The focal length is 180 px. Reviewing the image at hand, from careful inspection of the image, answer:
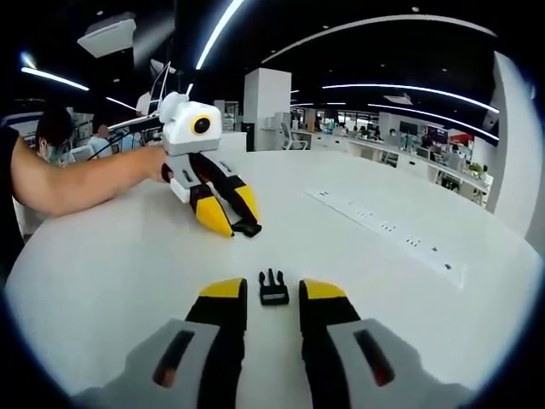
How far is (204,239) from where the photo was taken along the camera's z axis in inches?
7.06

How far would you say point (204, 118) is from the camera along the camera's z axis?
172 mm

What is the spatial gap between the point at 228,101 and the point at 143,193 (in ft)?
18.621

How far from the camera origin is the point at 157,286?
0.112 metres

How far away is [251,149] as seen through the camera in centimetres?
463.2

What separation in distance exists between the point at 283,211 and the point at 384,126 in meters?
5.324

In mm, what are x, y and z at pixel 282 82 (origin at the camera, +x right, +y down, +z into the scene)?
(283, -3294, 4098)

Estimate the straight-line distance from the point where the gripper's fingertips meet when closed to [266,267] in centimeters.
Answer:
2.5

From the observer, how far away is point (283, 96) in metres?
4.280

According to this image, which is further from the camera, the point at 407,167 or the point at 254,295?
the point at 407,167

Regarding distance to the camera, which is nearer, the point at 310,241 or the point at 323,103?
the point at 310,241

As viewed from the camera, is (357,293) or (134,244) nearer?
(357,293)

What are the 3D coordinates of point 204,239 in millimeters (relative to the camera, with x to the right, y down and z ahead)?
(-71, 39, 178)

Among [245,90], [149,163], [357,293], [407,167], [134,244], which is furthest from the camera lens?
[245,90]

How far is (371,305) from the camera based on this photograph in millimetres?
104

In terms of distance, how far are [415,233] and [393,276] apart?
0.110m

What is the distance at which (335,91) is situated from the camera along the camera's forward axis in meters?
4.446

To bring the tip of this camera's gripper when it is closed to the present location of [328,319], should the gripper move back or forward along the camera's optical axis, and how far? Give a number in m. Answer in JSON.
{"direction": "back", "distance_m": 0.058}

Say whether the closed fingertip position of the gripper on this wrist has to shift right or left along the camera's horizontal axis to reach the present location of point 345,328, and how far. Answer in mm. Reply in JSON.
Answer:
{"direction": "right", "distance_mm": 21}

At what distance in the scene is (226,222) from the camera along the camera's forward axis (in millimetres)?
185

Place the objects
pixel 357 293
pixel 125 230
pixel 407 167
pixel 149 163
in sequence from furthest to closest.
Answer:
pixel 407 167 → pixel 149 163 → pixel 125 230 → pixel 357 293

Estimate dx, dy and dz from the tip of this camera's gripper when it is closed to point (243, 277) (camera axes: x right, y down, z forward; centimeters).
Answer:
(-3.4, 0.5, 0.8)

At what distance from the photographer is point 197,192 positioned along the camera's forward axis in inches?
7.43

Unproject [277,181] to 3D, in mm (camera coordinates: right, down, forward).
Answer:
(11, -45, 366)

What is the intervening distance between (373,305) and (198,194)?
19.9cm

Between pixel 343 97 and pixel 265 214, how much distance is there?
5.669 metres

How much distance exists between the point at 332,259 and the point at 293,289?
0.172 feet
